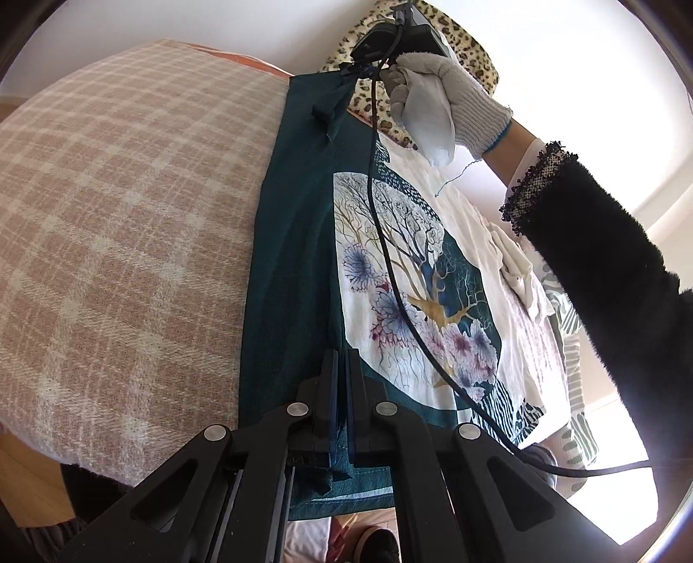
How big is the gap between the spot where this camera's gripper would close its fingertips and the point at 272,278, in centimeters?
5.8

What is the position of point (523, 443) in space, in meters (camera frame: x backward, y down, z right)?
(-0.240, 0.203, 0.237)

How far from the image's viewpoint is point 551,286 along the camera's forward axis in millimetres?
720

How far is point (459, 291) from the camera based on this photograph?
11.71 inches

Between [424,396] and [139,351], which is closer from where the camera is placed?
[139,351]

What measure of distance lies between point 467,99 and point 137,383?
0.315 meters

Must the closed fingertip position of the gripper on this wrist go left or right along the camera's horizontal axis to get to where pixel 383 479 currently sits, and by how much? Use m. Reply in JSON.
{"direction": "right", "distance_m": 0.025}

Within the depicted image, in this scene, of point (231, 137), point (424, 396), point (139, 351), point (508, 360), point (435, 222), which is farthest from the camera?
point (435, 222)

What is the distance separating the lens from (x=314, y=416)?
7.3 centimetres

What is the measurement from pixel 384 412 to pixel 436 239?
301 millimetres

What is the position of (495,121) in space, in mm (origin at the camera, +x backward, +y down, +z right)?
(-177, -152, 141)

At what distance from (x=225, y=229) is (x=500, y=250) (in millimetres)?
552

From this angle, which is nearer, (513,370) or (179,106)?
(179,106)

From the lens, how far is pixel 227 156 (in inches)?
7.44

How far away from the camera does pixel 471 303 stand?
298 mm

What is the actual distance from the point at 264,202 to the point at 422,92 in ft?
0.596

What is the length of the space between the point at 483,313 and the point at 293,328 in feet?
0.896

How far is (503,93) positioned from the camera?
1.586ft

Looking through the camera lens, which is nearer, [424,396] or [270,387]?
[270,387]

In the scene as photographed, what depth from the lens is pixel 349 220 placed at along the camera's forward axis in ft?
0.769

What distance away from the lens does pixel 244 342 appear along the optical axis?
12.5 cm

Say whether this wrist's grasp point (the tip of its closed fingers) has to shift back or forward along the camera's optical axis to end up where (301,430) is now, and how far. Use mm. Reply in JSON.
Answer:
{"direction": "back", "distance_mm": 61}

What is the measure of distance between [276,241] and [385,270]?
0.336 feet

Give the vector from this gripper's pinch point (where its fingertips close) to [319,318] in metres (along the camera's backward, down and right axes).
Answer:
(-0.013, -0.018, -0.011)

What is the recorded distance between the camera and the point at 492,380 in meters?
0.238

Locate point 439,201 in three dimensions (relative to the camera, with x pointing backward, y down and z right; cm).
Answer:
(-43.6, -15.4, 17.6)

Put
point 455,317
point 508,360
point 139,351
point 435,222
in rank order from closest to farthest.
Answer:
point 139,351, point 455,317, point 508,360, point 435,222
